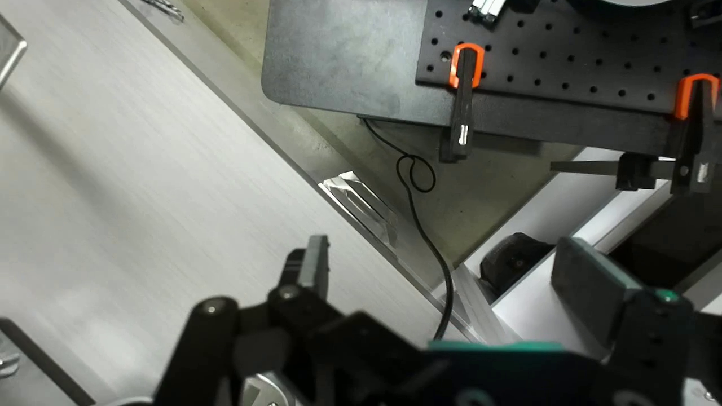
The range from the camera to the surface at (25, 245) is 22.1 inches.
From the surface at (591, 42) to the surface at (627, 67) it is 1.7 inches.
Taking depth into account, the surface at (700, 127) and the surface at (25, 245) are 31.2 inches apart.
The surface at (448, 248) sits 60.1 inches from the camera.
